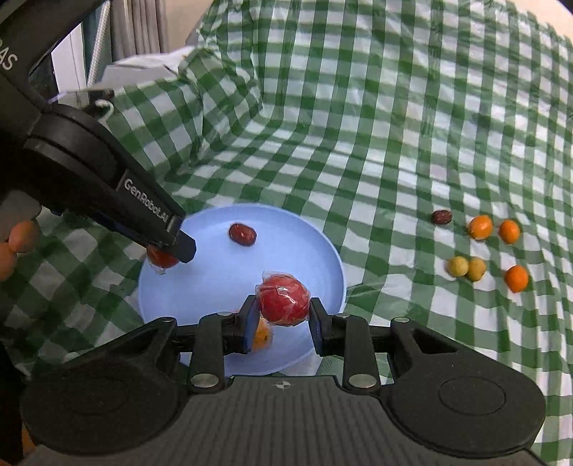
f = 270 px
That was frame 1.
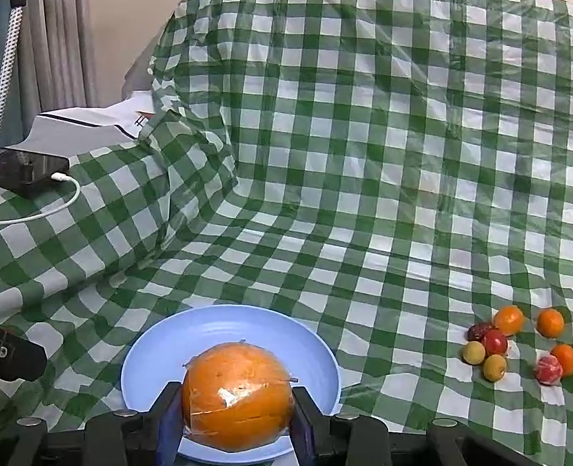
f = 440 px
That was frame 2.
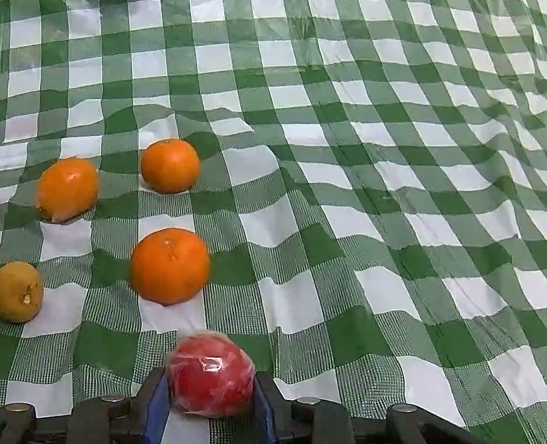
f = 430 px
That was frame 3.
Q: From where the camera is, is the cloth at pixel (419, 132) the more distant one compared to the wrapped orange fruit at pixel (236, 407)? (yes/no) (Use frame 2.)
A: yes
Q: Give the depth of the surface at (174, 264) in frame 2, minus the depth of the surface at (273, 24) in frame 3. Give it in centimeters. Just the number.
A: 15.5
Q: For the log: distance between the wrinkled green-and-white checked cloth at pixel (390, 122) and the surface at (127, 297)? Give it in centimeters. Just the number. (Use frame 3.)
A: 26.8
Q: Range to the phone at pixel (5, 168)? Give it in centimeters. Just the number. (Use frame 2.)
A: 41.3
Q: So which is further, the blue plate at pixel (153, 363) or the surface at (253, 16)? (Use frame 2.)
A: surface at (253, 16)
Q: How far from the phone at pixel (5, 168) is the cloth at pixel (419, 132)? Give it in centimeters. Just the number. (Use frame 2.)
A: 57.0
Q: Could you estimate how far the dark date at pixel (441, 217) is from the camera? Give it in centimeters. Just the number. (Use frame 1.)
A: 32.4
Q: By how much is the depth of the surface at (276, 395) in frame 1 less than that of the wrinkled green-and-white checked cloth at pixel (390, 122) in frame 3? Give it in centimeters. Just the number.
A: 30.5
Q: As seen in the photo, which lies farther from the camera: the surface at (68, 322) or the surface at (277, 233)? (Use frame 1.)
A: surface at (277, 233)
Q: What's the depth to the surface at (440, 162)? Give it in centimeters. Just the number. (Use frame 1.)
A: 42.1
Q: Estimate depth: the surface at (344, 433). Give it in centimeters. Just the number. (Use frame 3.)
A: 7.9
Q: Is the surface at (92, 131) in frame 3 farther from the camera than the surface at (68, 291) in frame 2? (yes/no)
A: no
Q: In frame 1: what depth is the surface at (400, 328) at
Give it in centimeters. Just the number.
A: 8.3
